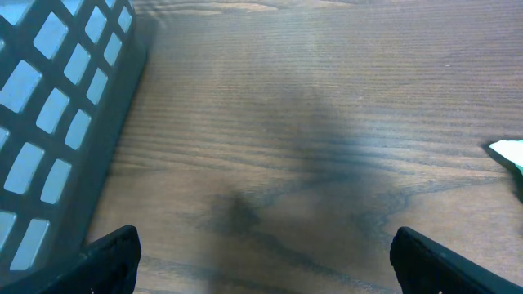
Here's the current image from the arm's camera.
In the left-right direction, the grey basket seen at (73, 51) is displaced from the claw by 11.7 centimetres to the left.
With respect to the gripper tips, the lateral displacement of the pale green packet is 16.5 centimetres to the right.
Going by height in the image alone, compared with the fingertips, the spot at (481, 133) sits higher.
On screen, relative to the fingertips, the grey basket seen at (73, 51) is higher.
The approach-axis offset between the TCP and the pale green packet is 8.7 centimetres.
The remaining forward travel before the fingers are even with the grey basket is 10.1 centimetres.
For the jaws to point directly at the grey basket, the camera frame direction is up.
